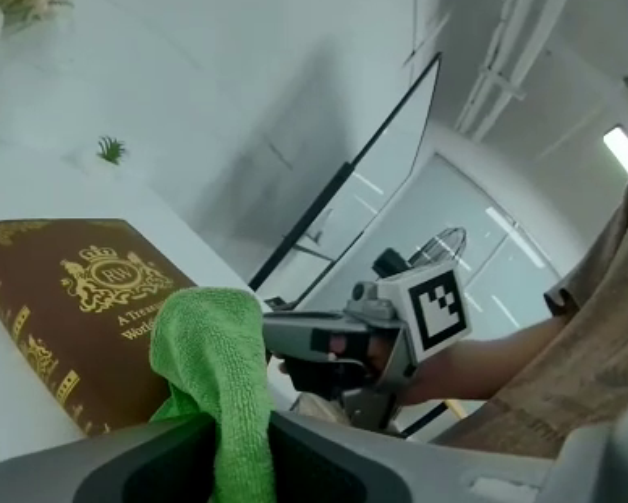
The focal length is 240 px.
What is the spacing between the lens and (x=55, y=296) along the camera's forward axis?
3.46 inches

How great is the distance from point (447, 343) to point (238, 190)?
2.900 feet

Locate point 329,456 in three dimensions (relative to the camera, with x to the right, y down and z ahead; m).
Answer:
(0.008, 0.059, 0.059)

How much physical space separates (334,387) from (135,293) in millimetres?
206

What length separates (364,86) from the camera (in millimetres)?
1172

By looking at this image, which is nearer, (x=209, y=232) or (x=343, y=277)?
(x=209, y=232)

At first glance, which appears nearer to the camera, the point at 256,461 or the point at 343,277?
the point at 256,461

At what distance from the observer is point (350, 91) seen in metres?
1.10

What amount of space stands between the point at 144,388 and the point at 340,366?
0.17m

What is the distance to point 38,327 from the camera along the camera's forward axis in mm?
68

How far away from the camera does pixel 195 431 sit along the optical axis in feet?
0.21

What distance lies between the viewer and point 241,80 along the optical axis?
600 mm

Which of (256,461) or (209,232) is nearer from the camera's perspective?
(256,461)

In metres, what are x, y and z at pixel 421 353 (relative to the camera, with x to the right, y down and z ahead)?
(0.087, 0.076, 0.184)

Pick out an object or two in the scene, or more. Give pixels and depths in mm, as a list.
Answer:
- cloth [229, 408]: 74 mm
- book [72, 301]: 95 mm

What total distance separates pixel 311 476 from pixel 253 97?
32.86 inches

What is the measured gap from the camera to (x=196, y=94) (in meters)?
0.52

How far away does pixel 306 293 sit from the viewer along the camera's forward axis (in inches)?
84.72
